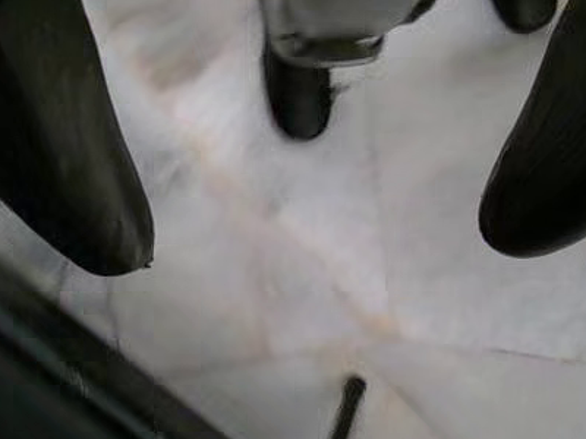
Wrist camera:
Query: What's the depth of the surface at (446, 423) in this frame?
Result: 0.65 m.
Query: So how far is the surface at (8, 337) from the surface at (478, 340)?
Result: 0.54 m.
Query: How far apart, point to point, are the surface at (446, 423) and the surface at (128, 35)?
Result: 0.56 m.
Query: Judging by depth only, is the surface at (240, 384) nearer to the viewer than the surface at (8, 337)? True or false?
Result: False.
